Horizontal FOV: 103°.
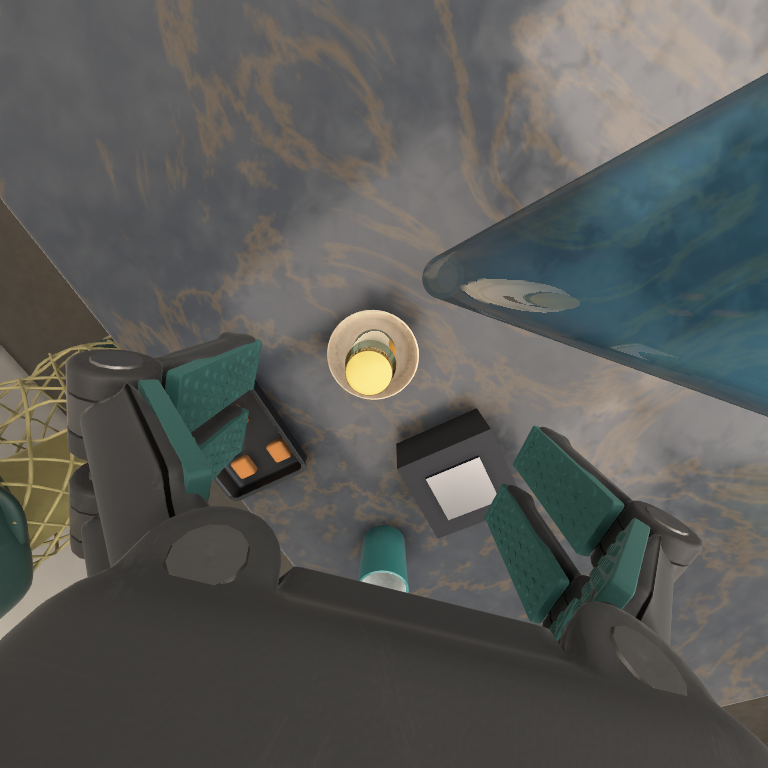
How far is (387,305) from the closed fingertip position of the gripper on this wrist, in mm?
323

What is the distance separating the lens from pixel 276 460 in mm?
483

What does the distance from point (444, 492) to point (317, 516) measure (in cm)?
24.9

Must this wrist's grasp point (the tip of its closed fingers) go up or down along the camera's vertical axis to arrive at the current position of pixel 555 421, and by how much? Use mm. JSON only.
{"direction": "down", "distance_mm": 36}

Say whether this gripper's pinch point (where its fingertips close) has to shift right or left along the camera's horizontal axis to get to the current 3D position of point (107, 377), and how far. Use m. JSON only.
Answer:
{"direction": "left", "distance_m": 0.055}

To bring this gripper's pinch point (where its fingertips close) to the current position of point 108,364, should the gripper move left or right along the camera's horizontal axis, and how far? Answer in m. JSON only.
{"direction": "left", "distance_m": 0.057}

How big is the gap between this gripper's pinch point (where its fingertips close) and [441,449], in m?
0.306

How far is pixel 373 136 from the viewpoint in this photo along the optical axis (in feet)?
1.178

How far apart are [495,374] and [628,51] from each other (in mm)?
383

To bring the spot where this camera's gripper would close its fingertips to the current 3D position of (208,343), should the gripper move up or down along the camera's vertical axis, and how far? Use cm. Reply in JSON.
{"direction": "up", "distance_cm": 3.5}

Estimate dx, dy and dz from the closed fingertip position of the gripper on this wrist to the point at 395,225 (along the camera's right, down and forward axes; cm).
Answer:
(1.5, -22.7, 26.2)

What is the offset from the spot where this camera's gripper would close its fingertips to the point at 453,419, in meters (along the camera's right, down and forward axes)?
(0.109, 0.033, 0.345)

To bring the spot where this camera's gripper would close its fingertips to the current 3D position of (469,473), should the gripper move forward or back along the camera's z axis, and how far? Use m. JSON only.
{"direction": "forward", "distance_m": 0.292}

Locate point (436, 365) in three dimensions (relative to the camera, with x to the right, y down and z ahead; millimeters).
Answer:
(78, -27, 448)

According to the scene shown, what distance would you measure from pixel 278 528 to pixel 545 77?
0.746m

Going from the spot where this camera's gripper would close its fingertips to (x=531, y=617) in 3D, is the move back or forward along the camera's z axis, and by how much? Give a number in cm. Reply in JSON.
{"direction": "back", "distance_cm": 3.0}

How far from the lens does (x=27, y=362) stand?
141.0cm

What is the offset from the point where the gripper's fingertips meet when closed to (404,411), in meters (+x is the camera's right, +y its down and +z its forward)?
(0.032, 0.021, 0.346)

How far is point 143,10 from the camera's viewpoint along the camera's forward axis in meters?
0.327

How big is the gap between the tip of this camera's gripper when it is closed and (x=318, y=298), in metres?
0.338
